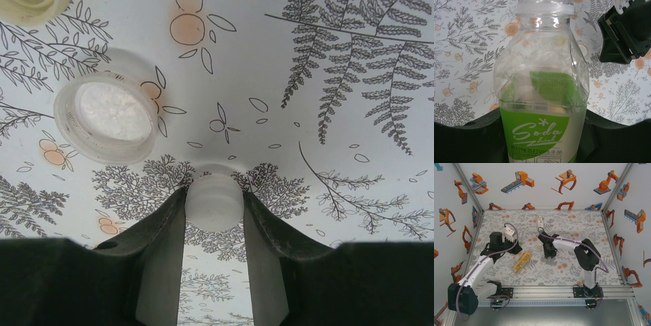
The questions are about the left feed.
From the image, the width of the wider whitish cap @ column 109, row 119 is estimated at 2 in.
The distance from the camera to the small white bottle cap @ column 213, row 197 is 5 in.
